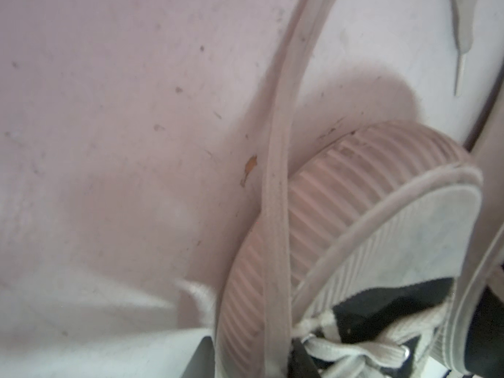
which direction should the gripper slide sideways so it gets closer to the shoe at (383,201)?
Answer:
Right.
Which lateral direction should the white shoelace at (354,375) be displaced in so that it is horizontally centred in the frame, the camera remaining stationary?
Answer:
Left.
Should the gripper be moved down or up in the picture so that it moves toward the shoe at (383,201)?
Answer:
Up.
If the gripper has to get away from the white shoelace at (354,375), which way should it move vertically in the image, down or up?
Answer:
Up.
